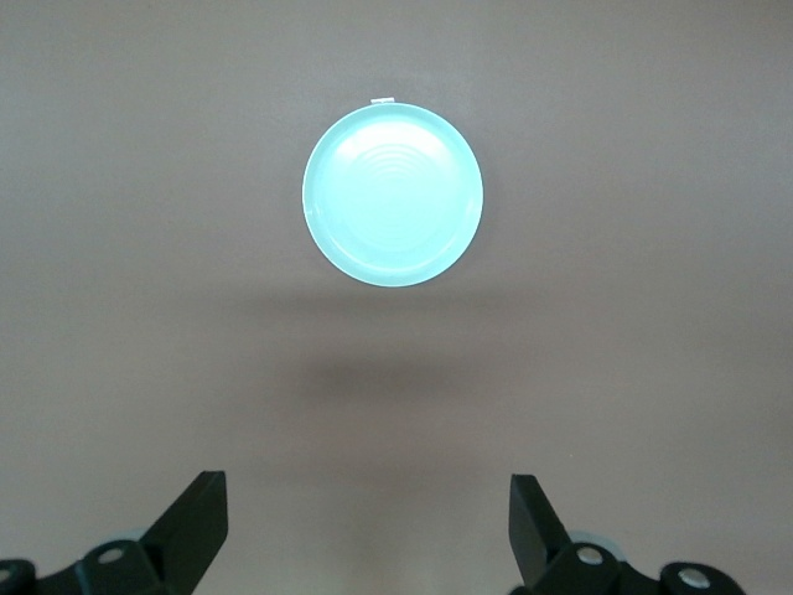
Question: To line the hand up with the plate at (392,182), how far left or right, and how far up or down?
Answer: Translate 0.1 centimeters right and 15.7 centimeters up.

